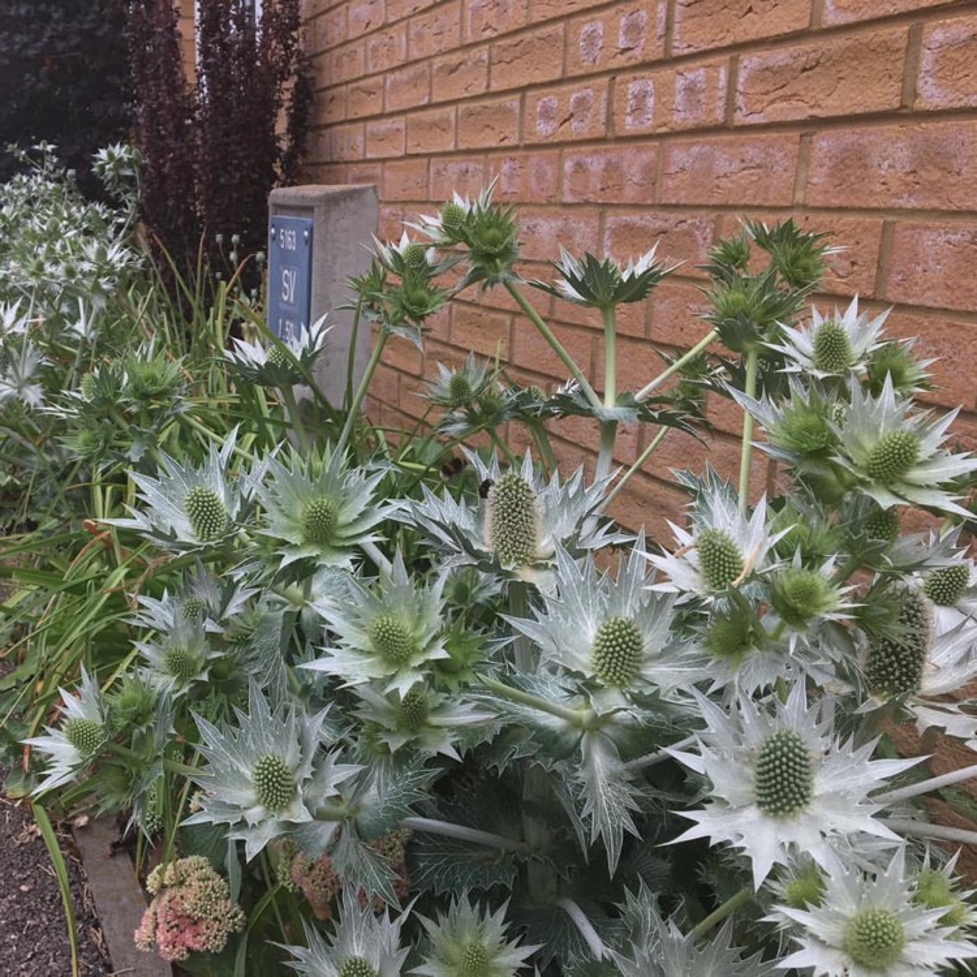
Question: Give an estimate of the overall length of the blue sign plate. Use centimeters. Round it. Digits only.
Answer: 18

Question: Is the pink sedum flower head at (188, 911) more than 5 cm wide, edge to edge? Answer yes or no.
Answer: yes

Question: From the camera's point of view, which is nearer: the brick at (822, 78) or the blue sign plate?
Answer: brick

